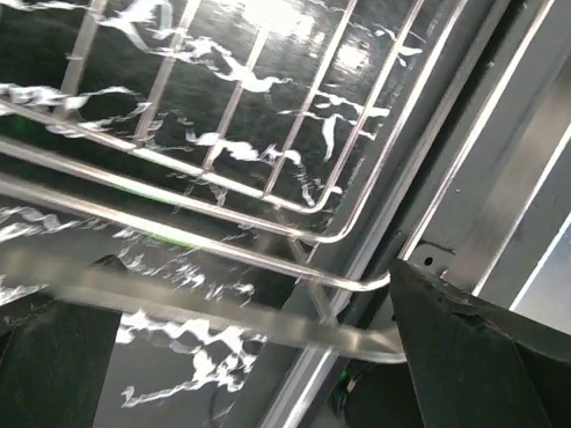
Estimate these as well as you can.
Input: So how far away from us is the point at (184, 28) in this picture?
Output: 0.191 m
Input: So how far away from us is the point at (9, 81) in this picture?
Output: 0.176 m
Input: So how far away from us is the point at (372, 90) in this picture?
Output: 0.232 m
